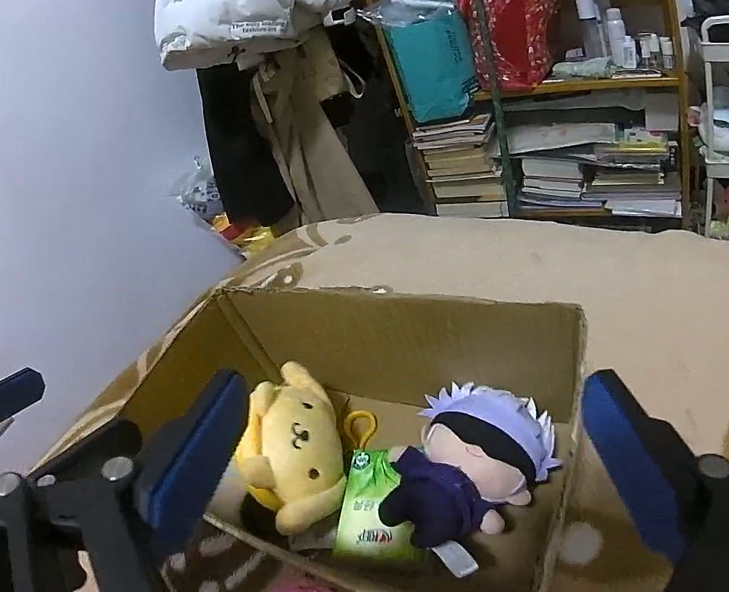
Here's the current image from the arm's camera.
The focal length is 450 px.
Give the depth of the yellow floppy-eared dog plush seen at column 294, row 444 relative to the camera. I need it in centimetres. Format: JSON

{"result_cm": 25.2}

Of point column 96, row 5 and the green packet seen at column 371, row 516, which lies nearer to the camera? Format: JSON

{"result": "green packet seen at column 371, row 516"}

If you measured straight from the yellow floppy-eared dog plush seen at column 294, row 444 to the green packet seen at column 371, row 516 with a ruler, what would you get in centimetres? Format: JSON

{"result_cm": 6.1}

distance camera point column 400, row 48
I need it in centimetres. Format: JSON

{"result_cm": 89.2}

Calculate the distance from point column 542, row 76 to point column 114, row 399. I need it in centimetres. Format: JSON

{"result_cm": 100.6}

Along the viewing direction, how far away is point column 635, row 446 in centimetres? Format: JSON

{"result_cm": 7.5}

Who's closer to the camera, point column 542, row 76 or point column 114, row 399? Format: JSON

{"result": "point column 114, row 399"}

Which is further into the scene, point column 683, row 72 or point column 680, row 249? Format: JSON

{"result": "point column 683, row 72"}

